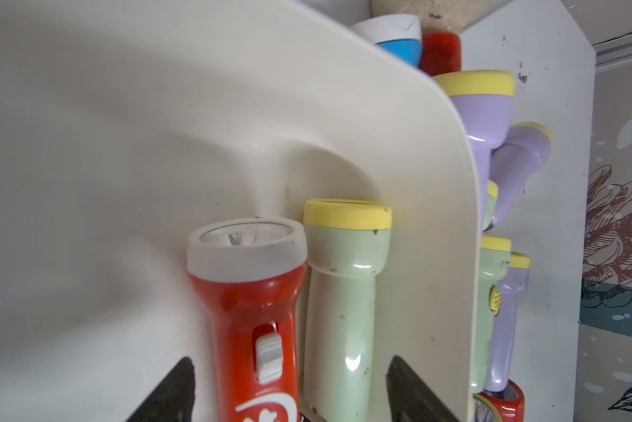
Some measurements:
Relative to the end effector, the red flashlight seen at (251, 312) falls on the left.
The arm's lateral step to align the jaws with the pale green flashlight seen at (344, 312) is one inch to the right.
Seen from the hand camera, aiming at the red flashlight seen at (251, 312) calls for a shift up.
